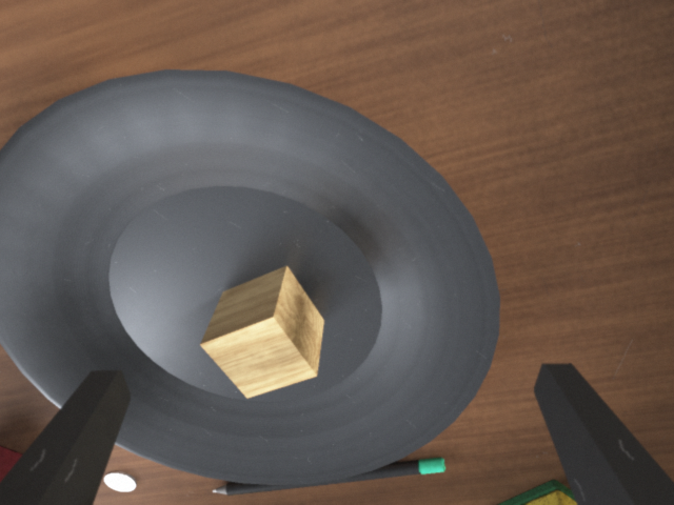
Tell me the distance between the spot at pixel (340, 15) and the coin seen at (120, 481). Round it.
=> Roughly 31 centimetres in a straight line.
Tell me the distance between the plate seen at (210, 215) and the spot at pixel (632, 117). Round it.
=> Roughly 16 centimetres in a straight line.
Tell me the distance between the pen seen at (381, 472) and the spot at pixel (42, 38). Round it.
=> Roughly 27 centimetres in a straight line.
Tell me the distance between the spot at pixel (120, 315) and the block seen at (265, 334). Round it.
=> Roughly 9 centimetres in a straight line.
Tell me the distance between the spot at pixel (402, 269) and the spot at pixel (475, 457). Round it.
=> Roughly 15 centimetres in a straight line.
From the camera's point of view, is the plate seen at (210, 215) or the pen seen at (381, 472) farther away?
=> The pen sits farther back.
